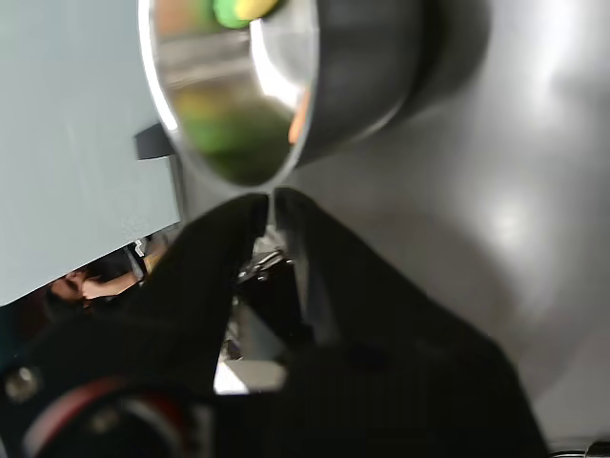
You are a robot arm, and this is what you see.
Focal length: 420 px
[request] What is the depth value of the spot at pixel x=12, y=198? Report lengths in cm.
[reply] 44.5cm
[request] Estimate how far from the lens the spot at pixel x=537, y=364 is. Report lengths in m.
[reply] 0.228m
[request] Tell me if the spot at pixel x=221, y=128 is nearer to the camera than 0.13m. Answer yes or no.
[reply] no
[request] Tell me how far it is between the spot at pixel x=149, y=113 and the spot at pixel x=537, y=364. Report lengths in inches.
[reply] 20.5in
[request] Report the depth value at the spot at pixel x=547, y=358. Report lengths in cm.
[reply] 21.9cm
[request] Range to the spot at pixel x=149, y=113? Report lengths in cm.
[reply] 50.7cm
